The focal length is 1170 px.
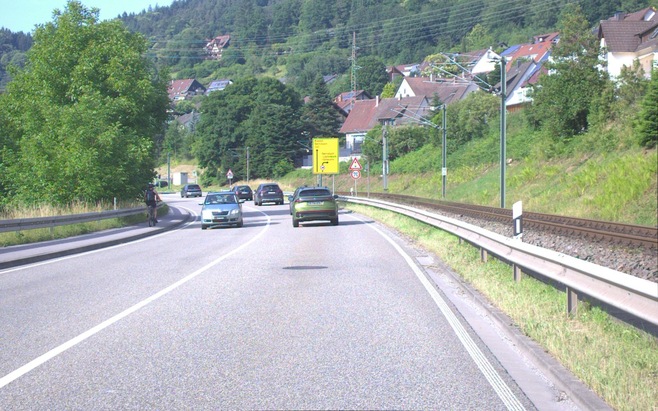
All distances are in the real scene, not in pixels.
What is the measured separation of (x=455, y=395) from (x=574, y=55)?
6357 cm

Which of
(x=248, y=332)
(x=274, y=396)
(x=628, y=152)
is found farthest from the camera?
(x=628, y=152)

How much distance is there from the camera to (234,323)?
1274cm

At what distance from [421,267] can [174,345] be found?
34.2 ft

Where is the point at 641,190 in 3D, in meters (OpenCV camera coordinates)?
(11.65, -0.40, 43.47)

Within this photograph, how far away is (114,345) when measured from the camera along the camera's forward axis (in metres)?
11.0

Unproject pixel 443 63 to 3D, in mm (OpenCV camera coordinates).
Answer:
(6012, -7013, 60207)

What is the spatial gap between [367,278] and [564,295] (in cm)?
549

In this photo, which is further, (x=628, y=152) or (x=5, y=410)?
(x=628, y=152)

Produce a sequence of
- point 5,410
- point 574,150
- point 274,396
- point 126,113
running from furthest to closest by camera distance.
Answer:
point 574,150, point 126,113, point 274,396, point 5,410

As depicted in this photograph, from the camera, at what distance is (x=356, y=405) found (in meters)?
7.98

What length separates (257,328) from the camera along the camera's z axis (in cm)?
1227

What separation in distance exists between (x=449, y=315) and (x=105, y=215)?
97.0 feet

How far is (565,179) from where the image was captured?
203 feet

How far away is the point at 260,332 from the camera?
39.2ft

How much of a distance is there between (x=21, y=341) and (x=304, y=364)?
315 cm

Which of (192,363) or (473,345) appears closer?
(192,363)

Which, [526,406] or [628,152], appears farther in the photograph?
[628,152]

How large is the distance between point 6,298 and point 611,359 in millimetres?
9310

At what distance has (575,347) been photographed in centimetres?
969

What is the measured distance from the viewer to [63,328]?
12263 mm

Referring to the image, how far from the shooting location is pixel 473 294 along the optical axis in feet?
53.3

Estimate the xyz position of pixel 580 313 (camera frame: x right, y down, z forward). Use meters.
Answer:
(2.58, 1.13, 11.94)
